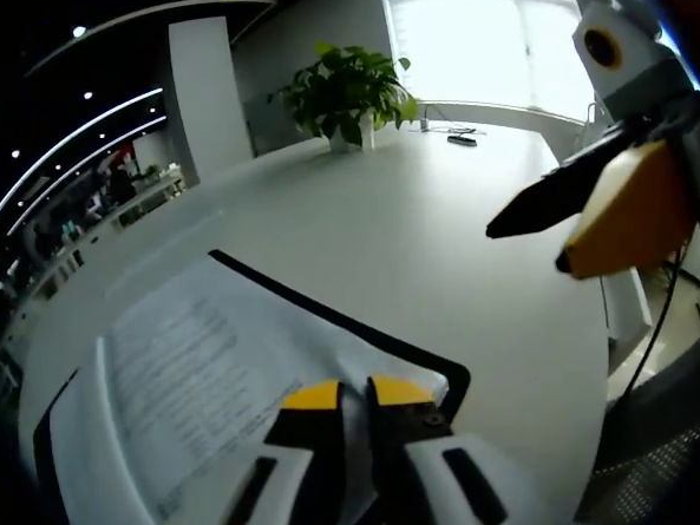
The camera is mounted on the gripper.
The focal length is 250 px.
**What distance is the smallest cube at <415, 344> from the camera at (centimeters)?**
no smallest cube in this image

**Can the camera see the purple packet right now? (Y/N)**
N

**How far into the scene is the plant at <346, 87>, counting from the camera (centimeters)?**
49

